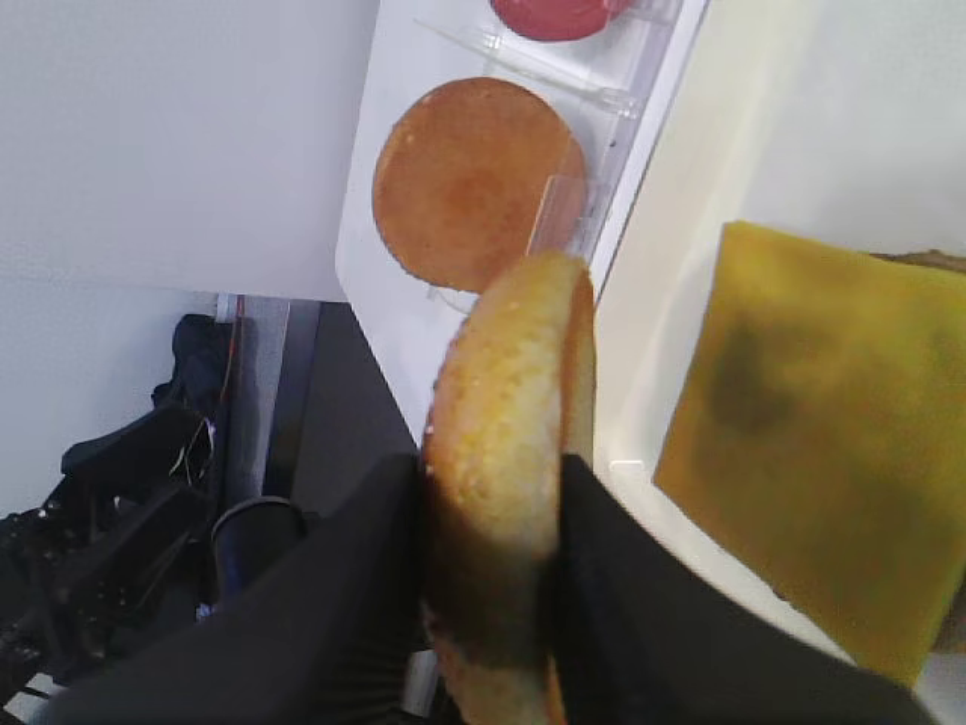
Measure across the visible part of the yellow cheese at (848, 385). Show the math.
Real size ≈ 8.0 cm
Edges: (789, 599), (883, 261)
Size in pixels = sqrt((883 - 789)^2 + (599 - 261)^2) = 351 px
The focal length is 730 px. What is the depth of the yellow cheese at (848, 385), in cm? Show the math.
Distance = focal length * real size / size in pixels = 730 * 8.0 / 351 = 16.6 cm
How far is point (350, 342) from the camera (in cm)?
87.6
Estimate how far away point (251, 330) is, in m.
1.081
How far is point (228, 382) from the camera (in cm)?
123.2
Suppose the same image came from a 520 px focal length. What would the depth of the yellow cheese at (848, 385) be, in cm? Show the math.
Distance = focal length * real size / size in pixels = 520 * 8.0 / 351 = 11.9 cm
